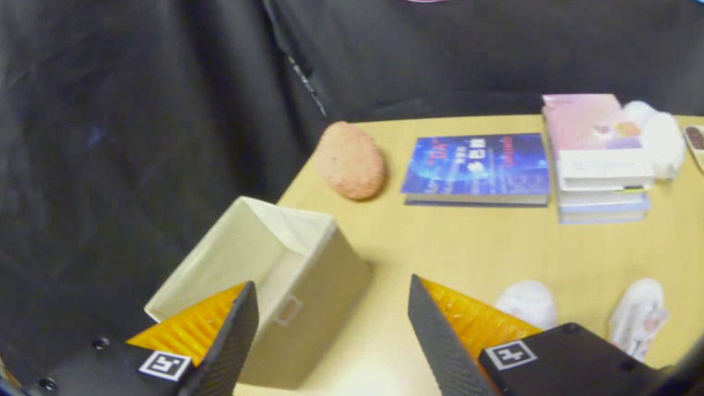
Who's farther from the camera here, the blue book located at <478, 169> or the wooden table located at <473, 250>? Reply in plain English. Probably the blue book.
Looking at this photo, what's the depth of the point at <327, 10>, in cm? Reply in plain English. I'd say 65.2 cm.
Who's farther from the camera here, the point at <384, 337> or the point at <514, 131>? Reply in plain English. The more distant is the point at <514, 131>.
